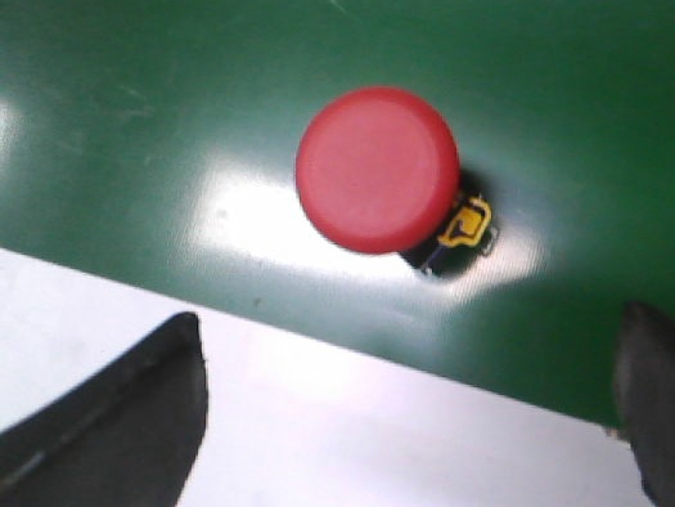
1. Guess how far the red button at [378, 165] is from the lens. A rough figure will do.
About 14 centimetres from the camera.
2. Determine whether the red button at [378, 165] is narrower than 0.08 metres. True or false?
true
